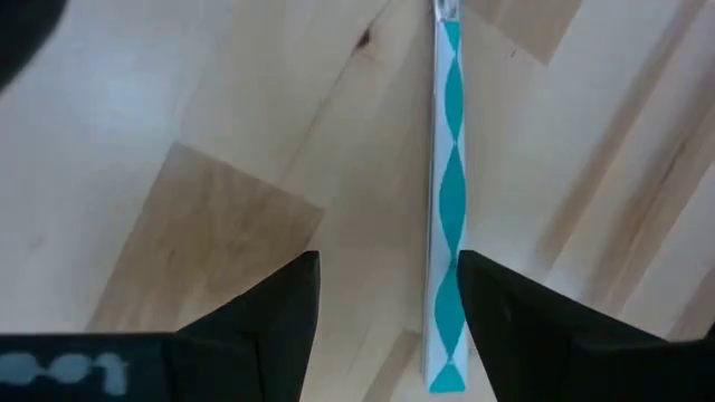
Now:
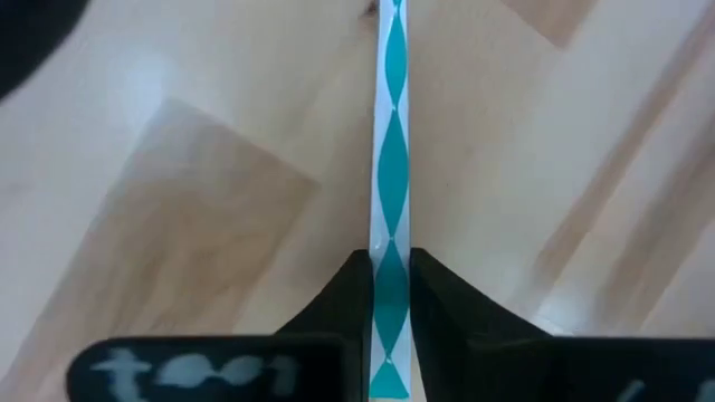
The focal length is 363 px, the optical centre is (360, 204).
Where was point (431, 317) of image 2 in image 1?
on the gripper
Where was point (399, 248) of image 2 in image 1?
moved
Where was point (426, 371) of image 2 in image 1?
on the gripper
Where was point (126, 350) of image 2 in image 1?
on the gripper
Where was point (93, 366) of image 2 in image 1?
on the gripper
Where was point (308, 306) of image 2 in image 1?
on the gripper
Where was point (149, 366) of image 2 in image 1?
on the gripper
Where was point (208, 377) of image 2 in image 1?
on the gripper
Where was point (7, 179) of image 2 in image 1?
out of view
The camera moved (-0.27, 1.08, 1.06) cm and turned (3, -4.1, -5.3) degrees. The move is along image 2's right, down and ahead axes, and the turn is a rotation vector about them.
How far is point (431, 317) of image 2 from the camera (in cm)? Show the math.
Same point in image 1: it moves with the camera, so can't triangulate
Depth ≈ 7.8 cm
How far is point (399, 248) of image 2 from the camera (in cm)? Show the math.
Same point in image 1: it moved, so can't triangulate
Depth ≈ 9.9 cm
